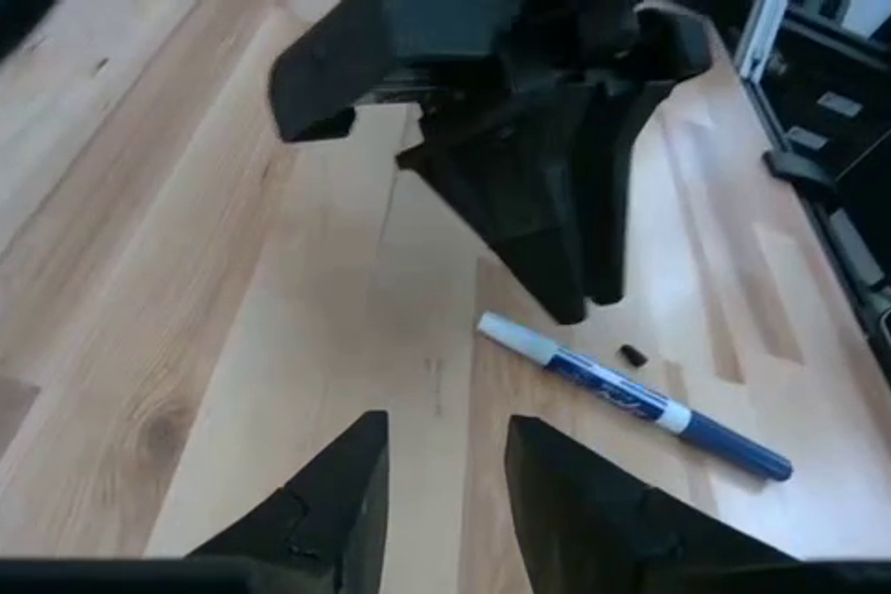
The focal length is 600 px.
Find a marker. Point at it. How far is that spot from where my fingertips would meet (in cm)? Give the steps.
Where the fingertips would meet: pixel (452, 441), depth ≈ 11.0 cm
Marker: pixel (707, 434), depth ≈ 23.3 cm
Ahead = object depth - fingertip depth = 23.3 - 11.0 = 12.3 cm
Right of the fingertips ≈ 11.2 cm
Down from the fingertips ≈ 1.9 cm
Straight-line distance = √(ahead² + right² + down²) = √(12.3² + 11.2² + 1.9²) = 16.7 cm
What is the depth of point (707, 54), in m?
0.230
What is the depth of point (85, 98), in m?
0.245
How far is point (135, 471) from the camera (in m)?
0.166
